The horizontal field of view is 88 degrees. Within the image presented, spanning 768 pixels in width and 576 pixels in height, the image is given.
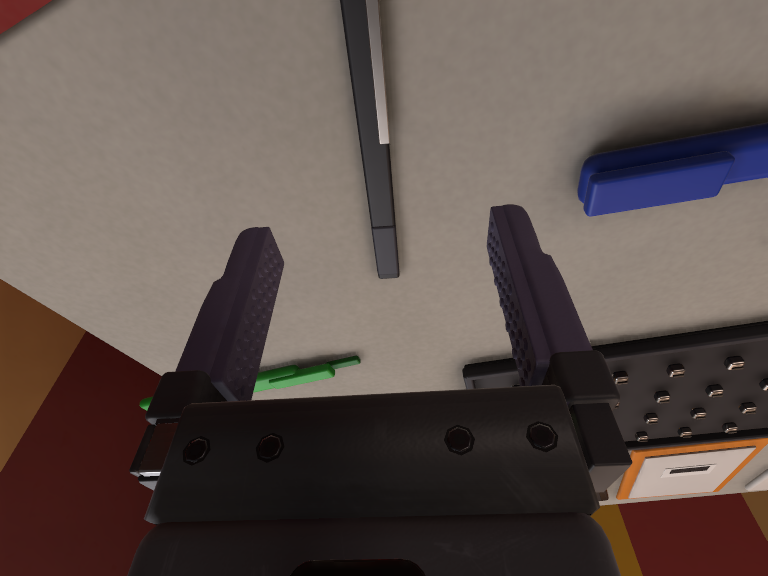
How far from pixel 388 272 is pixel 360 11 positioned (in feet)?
0.46

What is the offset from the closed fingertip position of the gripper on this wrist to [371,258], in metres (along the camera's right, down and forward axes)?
(-0.007, -0.002, 0.122)

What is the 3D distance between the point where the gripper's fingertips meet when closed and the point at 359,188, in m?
0.09

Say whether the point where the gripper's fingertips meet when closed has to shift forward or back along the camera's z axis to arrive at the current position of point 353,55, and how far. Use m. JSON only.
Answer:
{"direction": "forward", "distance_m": 0.029}

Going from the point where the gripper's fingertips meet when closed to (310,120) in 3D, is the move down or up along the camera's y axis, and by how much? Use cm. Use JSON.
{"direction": "up", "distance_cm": 6.1}

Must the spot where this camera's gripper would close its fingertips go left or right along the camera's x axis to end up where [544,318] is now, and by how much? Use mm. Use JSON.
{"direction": "right", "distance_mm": 37}

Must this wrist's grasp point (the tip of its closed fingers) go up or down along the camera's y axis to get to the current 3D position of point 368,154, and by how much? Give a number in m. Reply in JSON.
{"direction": "up", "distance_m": 0.047}

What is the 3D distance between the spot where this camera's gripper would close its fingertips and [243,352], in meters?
0.06

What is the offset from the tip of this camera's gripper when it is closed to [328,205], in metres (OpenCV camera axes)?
(-0.030, -0.029, 0.091)

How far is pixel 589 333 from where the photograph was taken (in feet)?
1.03

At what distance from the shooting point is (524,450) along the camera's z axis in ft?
0.20

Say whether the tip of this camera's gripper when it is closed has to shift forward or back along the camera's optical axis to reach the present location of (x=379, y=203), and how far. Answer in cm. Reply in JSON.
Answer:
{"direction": "forward", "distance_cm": 8.3}

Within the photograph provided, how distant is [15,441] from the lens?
1084mm

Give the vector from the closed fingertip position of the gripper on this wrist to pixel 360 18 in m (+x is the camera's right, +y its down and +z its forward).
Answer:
(-0.008, -0.084, 0.020)

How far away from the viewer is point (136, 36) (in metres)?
0.16

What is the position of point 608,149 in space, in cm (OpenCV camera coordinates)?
(11.1, -6.8, 19.5)

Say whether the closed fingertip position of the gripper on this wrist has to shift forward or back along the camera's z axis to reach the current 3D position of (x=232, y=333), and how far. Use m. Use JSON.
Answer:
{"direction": "back", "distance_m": 0.031}

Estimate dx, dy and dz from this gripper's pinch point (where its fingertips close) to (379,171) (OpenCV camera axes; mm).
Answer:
(-1, -41, 68)
